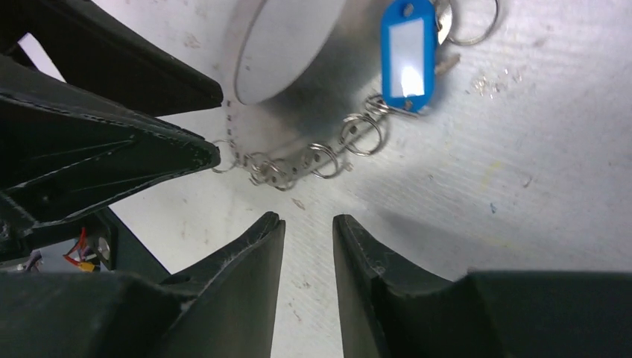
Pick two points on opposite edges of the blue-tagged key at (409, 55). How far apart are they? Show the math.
Physical size ≈ 2.2 cm
Opposite edges: (381, 55), (434, 55)
Size in pixels = 434 − 381 = 53 px
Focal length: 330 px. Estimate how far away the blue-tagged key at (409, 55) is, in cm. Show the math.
Depth = focal length × physical size / size in pixels = 330 × 2.2 / 53 = 13.7 cm
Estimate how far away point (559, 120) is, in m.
0.12
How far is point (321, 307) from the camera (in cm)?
20.7
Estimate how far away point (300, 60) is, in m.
0.18
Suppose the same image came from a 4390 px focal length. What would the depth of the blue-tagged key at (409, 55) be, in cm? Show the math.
Depth = focal length × physical size / size in pixels = 4390 × 2.2 / 53 = 182.2 cm
